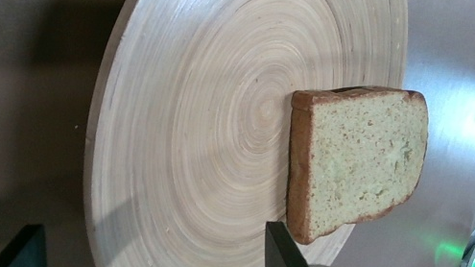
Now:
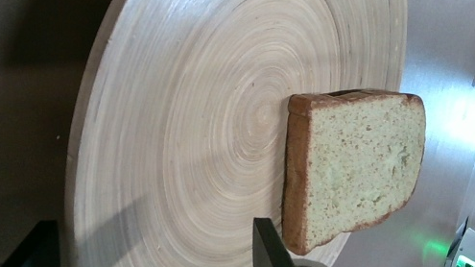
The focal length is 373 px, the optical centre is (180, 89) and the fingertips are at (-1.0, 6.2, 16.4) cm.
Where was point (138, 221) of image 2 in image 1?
[149, 204]
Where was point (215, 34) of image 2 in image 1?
[219, 32]
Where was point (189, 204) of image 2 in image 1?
[196, 191]
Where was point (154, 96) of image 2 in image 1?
[163, 89]
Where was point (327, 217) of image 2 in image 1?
[330, 208]
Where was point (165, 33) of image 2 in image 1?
[172, 31]
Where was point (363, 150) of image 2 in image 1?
[365, 144]
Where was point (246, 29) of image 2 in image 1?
[249, 28]
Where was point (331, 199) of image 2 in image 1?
[334, 191]
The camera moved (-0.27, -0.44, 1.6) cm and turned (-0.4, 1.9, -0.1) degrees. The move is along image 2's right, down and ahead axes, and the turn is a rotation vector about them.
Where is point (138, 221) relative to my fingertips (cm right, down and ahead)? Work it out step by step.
In image 1: (149, 204)
Lens distortion: small
Without the rotation = (149, 204) rotated by (0.4, -1.9, 0.1) degrees = (136, 201)
Parallax in y = 201 - 221 = -20 px
Pixels from centre = 201 - 89 = 112 px
Depth = (focal length · move down - pixels from centre · move ahead) / parallax = (373 · (-0.44) - 112 · 1.6) / (-20) = (-164.12 - 179.2) / (-20) = -343.32 / (-20) = 17.2 cm
Right of the camera = (x - centre x) · depth / focal length = (138 - 180) · 17.2 / 373 = -1.9 cm
Down from the camera = (y - centre y) · depth / focal length = (221 - 89) · 17.2 / 373 = 6.1 cm
From the fingertips = (right, down, depth) - fingertips = (-1.9, 6.1, 17.2) - (-1.0, 6.2, 16.4) = (-0.9, -0.1, 0.8) cm
Would the fingertips close on that exact spot? maybe
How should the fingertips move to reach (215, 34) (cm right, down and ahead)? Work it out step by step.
In image 1: (219, 32)
Lens distortion: small
Without the rotation = (219, 32) rotated by (0.4, -1.9, 0.1) degrees = (207, 30)
Parallax in x = 207 - 215 = -8 px, too small to triangulate
Depth by eye ≈ 19.1 cm
Right of the camera = (x - centre x) · depth / focal length = (215 - 180) · 19.1 / 373 = 1.8 cm
Down from the camera = (y - centre y) · depth / focal length = (34 - 89) · 19.1 / 373 = -2.8 cm
From the fingertips = (right, down, depth) - fingertips = (1.8, -2.8, 19.1) - (-1.0, 6.2, 16.4) = (2.8, -9.0, 2.7) cm
Would the fingertips close on that exact spot? no
